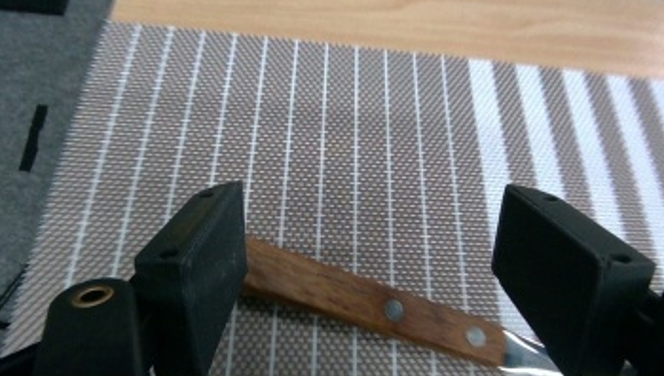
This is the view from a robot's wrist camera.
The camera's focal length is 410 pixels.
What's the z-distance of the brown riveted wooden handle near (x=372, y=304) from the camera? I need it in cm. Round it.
about 12 centimetres
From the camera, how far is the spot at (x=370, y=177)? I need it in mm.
about 154 millimetres
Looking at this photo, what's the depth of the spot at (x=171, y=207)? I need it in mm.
about 140 millimetres
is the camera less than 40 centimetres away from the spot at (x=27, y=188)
no
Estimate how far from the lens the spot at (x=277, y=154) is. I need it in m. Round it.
about 0.15 metres
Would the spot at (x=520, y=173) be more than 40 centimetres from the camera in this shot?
no
